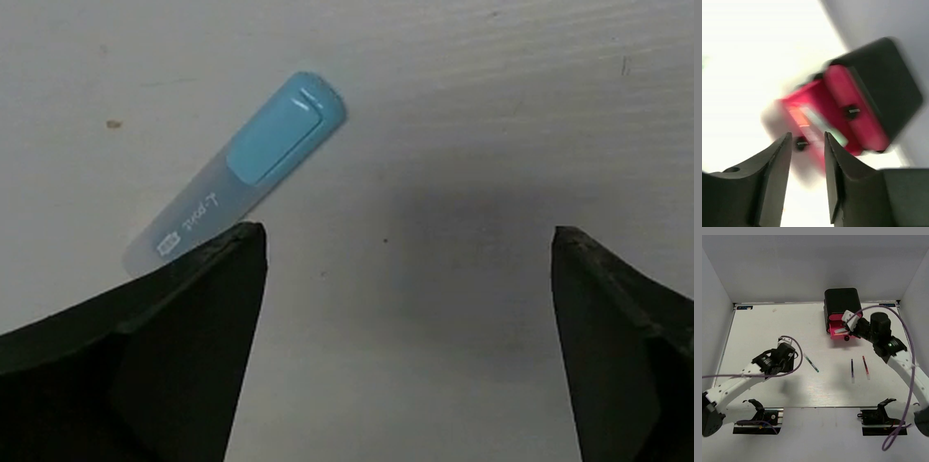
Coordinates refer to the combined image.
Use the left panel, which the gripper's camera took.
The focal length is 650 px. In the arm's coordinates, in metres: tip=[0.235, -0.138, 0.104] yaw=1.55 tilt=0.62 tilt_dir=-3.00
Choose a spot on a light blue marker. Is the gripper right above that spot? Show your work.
Light blue marker: pixel (238, 174)
Spot straight below the gripper: (446, 142)
Gap right in the image ≈ -0.076 m
Gap up in the image ≈ -0.011 m
Image right, in the arm's axes = (cos(yaw), sin(yaw)) = (cos(1.55), sin(1.55)) = (0.021, 1.000)
Image up, in the arm's axes = (-sin(yaw), cos(yaw)) = (-1.000, 0.021)
Move = gap right * image right + gap up * image up = -0.076 * (0.021, 1.000) + (-0.011) * (-1.000, 0.021) = (0.009, -0.076) m
Target = tip + move = (0.235, -0.138) + (0.009, -0.076) = (0.244, -0.214) m
Distance to move = sqrt(0.009^2 + (-0.076)^2) = 0.077 m
Lined up (within 0.02 m)? 0.077 >= 0.02, so no
